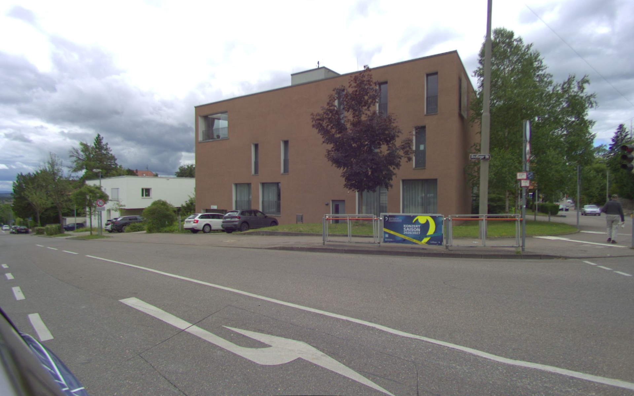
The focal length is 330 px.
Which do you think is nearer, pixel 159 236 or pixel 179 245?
pixel 179 245

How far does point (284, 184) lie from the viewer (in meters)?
25.8

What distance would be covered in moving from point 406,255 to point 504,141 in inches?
632

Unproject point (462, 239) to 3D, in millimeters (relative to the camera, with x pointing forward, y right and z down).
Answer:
(12479, 5681, 1569)

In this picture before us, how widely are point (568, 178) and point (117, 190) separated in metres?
54.8

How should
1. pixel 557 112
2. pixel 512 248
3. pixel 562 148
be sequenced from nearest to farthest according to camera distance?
pixel 512 248, pixel 562 148, pixel 557 112

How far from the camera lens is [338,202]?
23.5 metres

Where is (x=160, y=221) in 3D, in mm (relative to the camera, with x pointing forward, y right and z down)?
(29358, -13453, 2140)

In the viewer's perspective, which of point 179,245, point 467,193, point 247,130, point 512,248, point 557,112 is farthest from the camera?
point 247,130

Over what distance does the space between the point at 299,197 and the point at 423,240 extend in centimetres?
1561

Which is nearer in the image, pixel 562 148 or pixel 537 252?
pixel 537 252

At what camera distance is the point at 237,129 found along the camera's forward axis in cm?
2845

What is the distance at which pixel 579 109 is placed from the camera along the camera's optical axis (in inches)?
728

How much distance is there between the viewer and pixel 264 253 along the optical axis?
37.4 feet

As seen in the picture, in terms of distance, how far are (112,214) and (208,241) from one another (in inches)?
1729

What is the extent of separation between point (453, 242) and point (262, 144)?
19861mm

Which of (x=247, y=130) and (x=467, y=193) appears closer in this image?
(x=467, y=193)

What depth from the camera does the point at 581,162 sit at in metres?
19.9

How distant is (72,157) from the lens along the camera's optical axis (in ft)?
238

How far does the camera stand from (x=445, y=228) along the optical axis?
9.89 m

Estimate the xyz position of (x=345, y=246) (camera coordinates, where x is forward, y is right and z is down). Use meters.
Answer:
(11.47, 1.16, 1.67)

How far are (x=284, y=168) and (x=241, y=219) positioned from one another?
683 cm

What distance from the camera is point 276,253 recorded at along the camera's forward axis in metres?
11.5
